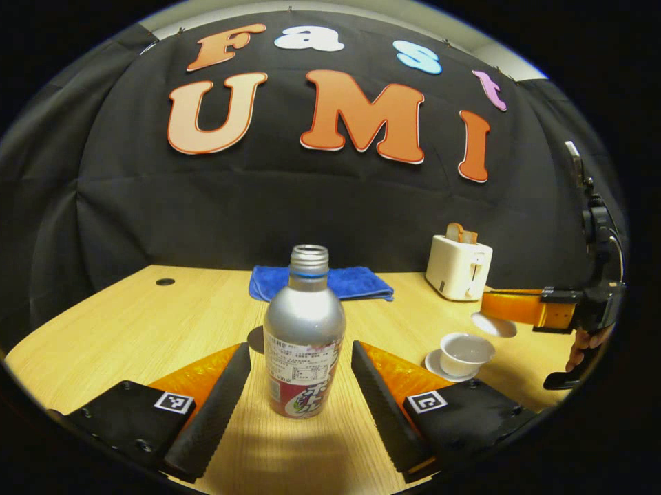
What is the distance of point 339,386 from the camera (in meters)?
0.204

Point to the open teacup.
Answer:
[465,353]

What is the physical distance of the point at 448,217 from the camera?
0.607 m

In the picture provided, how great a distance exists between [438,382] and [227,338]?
0.287m

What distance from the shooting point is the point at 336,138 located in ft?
1.630

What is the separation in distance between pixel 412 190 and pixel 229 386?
0.664m

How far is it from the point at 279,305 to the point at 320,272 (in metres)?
0.037

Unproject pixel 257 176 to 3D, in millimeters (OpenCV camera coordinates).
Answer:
(-172, -199, 490)

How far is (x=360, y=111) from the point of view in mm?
481

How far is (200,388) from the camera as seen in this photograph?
71 mm

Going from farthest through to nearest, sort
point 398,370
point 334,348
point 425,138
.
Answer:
point 425,138 > point 334,348 > point 398,370

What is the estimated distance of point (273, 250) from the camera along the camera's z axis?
0.563 metres

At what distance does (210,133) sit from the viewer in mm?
422

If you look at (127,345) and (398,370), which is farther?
(127,345)

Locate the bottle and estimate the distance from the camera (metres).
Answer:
(303, 329), 0.126 metres

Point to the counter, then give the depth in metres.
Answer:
(134, 329), 0.219 metres

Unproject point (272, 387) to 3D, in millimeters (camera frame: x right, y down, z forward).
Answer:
(-44, 135, 146)

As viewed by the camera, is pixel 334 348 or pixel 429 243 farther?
pixel 429 243

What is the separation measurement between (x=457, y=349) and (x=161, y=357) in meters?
0.383

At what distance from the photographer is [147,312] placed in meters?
0.276
